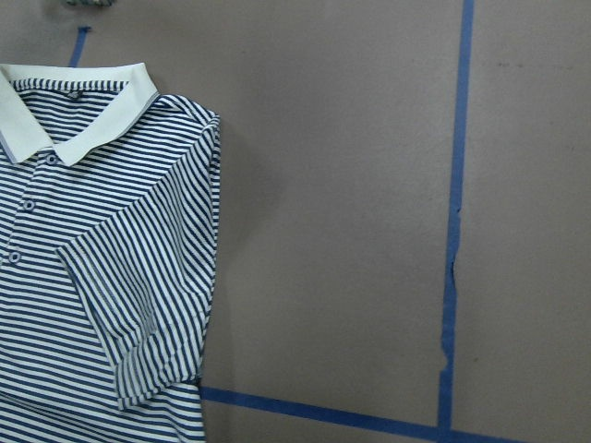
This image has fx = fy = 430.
In the real scene, pixel (230, 319) and pixel (165, 272) are separated by 69 millimetres, point to point.
Pixel (165, 272) lies at roughly 368 millimetres from the camera.
Pixel (147, 17) has a depth from the camera of 464 millimetres.
The depth at pixel (167, 111) is 421 millimetres.
The depth at pixel (230, 319) is 359 millimetres.
Pixel (249, 167) and pixel (52, 229) are 195 millimetres apart.
The range from the camera to pixel (191, 54) is 442 millimetres.
Pixel (52, 229) appears at a camera distance of 400 millimetres.
